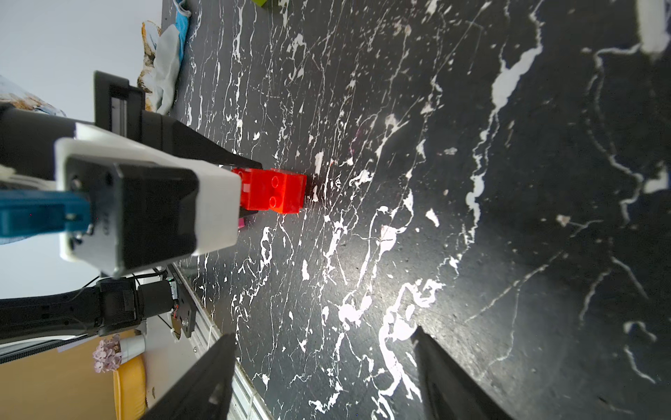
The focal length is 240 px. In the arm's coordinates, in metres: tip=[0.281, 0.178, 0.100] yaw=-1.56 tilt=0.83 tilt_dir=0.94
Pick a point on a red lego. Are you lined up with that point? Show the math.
Red lego: pixel (273, 188)
Spot straight below the gripper: (414, 291)
Error right in the image ≈ -0.103 m
Error up in the image ≈ 0.069 m
Image right, in the arm's axes = (cos(yaw), sin(yaw)) = (cos(-1.56), sin(-1.56)) = (0.011, -1.000)
Image up, in the arm's axes = (-sin(yaw), cos(yaw)) = (1.000, 0.011)
Move = error right × image right + error up × image up = -0.103 × (0.011, -1.000) + 0.069 × (1.000, 0.011) = (0.068, 0.104) m
Target = tip + move = (0.281, 0.178) + (0.068, 0.104) = (0.349, 0.282) m
Length of the move = √(0.068² + 0.104²) = 0.124 m
Lined up (within 0.02 m)? 0.124 ≥ 0.02, so no
